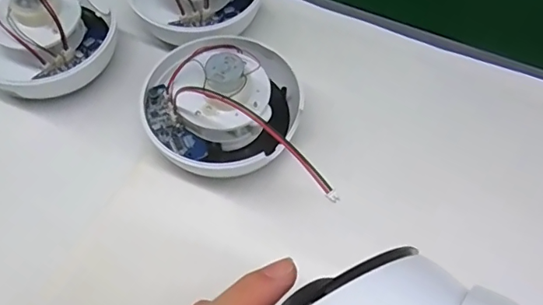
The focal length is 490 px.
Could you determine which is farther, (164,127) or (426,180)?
(426,180)

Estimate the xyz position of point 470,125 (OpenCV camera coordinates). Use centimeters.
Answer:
(16.4, -2.2, 40.4)

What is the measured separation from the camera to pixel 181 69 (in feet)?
1.058

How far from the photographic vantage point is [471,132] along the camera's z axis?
0.404 metres

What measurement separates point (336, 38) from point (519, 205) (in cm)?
19.6

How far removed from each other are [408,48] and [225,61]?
0.597 feet

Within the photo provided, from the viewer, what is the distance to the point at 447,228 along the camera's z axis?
394 millimetres

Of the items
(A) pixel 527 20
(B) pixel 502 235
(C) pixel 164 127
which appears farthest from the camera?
(A) pixel 527 20

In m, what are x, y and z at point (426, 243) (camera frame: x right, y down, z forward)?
(0.125, 0.073, 0.394)

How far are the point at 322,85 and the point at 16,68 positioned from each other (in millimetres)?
233

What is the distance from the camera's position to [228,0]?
0.392 m

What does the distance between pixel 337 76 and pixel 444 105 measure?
9.2 cm

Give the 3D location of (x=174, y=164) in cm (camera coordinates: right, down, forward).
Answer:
(-6.4, 0.8, 32.4)

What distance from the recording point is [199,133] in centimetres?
32.8

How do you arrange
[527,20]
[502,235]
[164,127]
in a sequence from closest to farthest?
[164,127], [502,235], [527,20]

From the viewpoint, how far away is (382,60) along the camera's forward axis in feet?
1.360

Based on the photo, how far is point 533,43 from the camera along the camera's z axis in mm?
874

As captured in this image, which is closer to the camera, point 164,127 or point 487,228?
point 164,127

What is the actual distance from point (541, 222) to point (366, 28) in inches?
8.06

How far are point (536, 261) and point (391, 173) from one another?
0.124 m

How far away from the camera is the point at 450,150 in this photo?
40.7 centimetres

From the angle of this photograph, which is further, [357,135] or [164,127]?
[357,135]

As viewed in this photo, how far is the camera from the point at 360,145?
41.7 cm
